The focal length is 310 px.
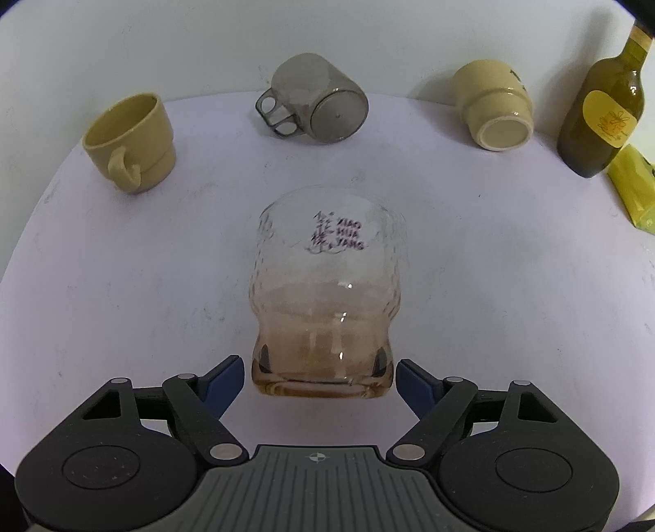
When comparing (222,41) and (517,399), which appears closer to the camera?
(517,399)

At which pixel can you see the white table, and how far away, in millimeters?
(491, 287), 214 millimeters

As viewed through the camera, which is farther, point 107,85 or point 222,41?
point 107,85

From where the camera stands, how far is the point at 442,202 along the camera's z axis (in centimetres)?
25.0

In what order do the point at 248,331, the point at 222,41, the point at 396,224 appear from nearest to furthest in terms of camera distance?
the point at 248,331 → the point at 396,224 → the point at 222,41

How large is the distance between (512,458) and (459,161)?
11.83 inches

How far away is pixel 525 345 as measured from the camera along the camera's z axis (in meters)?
0.192

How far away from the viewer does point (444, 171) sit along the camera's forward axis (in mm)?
268

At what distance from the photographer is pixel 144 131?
21.0 cm

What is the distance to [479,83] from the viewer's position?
0.756 feet

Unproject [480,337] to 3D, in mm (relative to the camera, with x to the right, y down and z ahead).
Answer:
(116, 33, 197)

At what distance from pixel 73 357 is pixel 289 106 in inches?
12.15

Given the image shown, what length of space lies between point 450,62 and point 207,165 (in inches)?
12.25

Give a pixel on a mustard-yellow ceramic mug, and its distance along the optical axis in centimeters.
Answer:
[131, 141], 20.5 centimeters

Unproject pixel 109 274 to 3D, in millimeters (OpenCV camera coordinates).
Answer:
(-185, -14, 227)

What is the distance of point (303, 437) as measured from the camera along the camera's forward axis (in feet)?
0.569

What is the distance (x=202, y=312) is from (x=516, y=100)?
1.147ft

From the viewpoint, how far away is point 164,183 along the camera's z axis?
27.0cm

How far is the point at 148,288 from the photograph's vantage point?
0.220m
